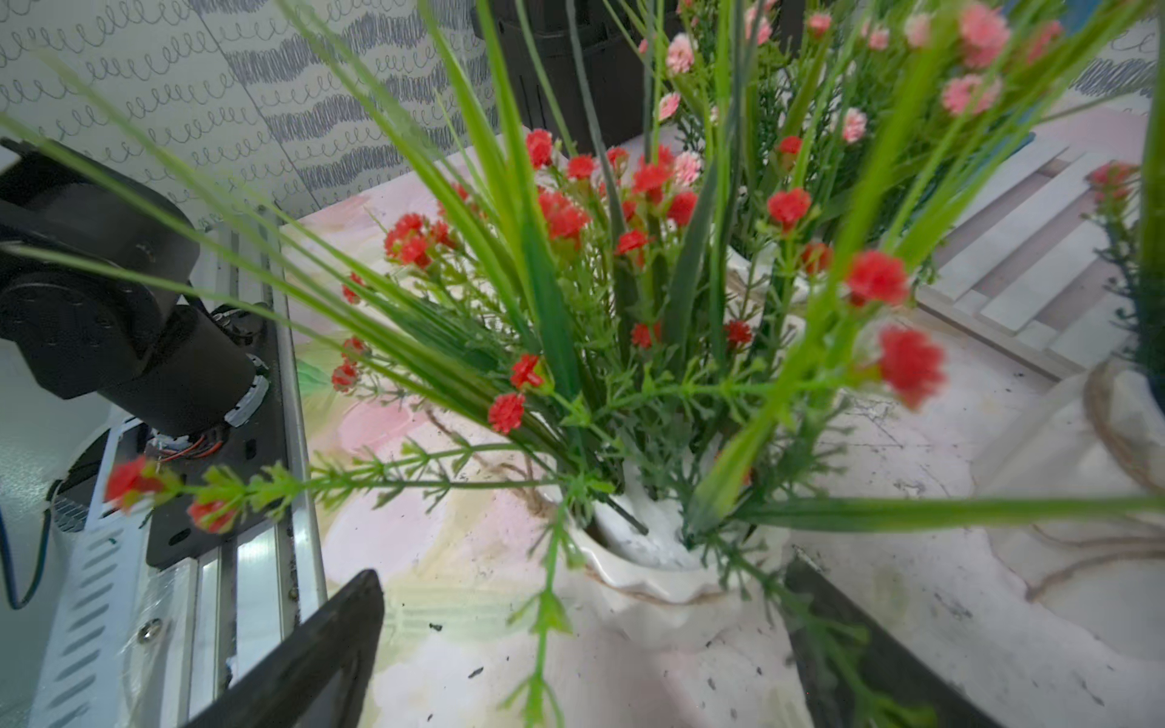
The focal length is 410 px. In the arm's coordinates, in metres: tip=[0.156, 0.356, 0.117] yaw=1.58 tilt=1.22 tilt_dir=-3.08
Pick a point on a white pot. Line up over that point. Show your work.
White pot: at (655, 567)
Spot straight below the gripper: (607, 668)
Gap right in the image: about 0.020 m
Gap up in the image: about 0.013 m
Image right, in the arm's axes = (cos(yaw), sin(yaw)) = (cos(1.58), sin(1.58)) = (-0.009, 1.000)
Image up, in the arm's axes = (-sin(yaw), cos(yaw)) = (-1.000, -0.009)
Move = gap right * image right + gap up * image up = 0.020 * (-0.009, 1.000) + 0.013 * (-1.000, -0.009) = (-0.013, 0.020) m
Target = tip + move = (0.156, 0.356) + (-0.013, 0.020) = (0.143, 0.376) m
Distance to move = sqrt((-0.013)^2 + 0.020^2) = 0.024 m
Lined up already (within 0.02 m)? 0.024 >= 0.02, so no
